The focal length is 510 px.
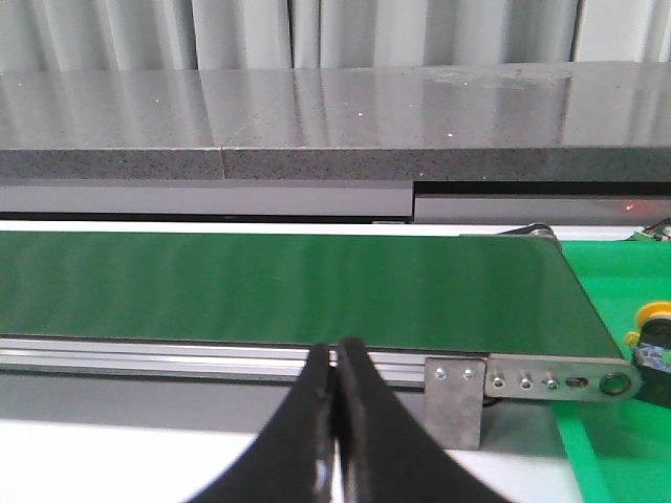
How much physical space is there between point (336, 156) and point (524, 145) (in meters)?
0.20

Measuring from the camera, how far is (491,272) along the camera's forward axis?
365 mm

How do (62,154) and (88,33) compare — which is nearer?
(62,154)

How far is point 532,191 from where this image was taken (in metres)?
0.57

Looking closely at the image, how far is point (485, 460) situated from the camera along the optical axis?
1.010 ft

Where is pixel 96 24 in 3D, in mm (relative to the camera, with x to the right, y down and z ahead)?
(-507, -451, 1082)

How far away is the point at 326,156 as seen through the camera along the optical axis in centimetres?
56.9

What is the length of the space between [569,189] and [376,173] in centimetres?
21.1

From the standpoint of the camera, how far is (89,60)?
1107 mm

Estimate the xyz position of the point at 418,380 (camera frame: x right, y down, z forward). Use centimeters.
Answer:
(4.7, 8.2, 30.2)

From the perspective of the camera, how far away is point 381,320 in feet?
1.06

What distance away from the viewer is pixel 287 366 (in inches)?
12.31

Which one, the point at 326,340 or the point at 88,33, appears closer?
the point at 326,340

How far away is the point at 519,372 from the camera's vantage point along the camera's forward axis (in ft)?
0.93

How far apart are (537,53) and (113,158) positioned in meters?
0.82

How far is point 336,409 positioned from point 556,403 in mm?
249
